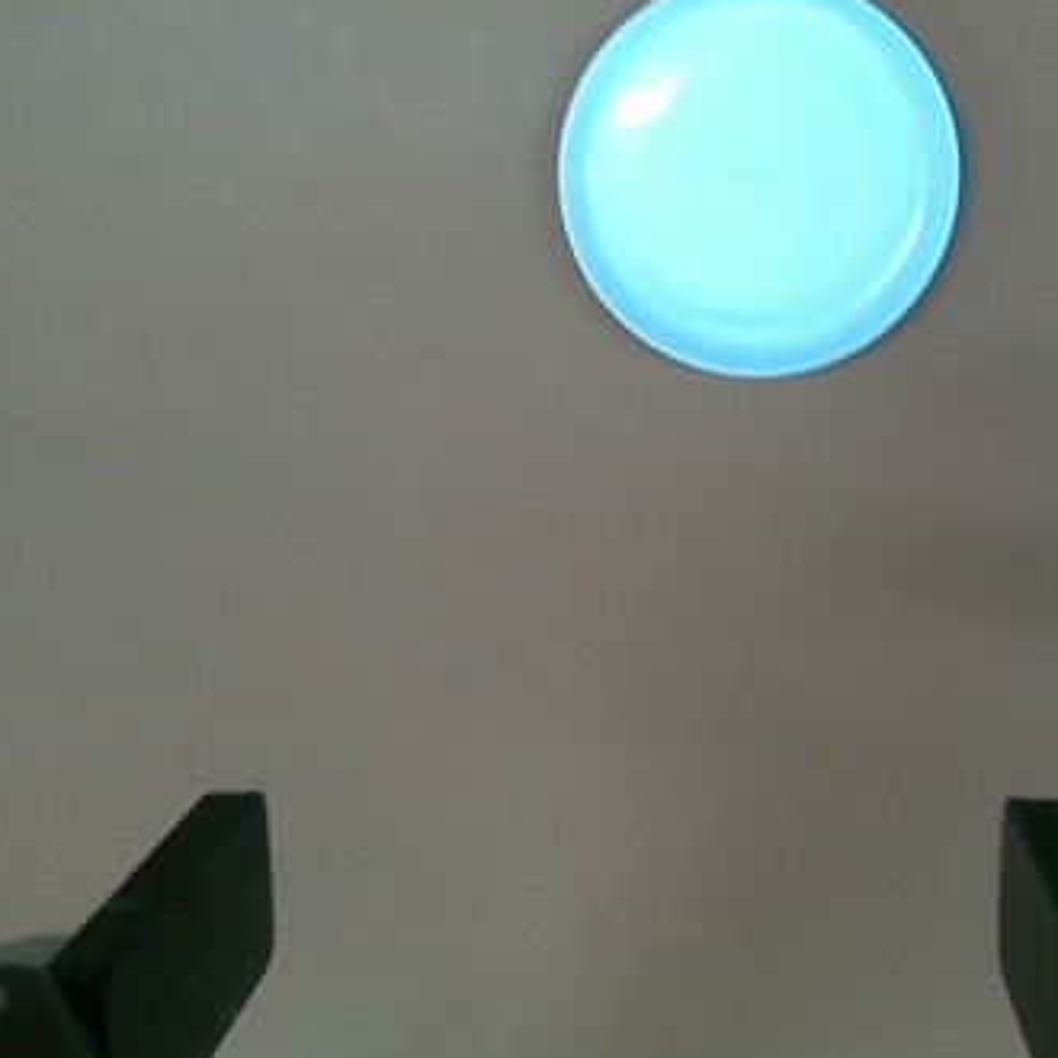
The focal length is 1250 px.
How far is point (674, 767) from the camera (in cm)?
64.6
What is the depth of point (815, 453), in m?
0.614
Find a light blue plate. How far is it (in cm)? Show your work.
Position in the image: (755, 142)
Edges: (559, 174), (960, 174)
Apparent size = 960 - 559 = 401 px
Physical size ≈ 18.6 cm
Distance from the camera = focal length * physical size / apparent size = 1250 * 18.6 / 401 = 58.0 cm
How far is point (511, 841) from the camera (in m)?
0.658
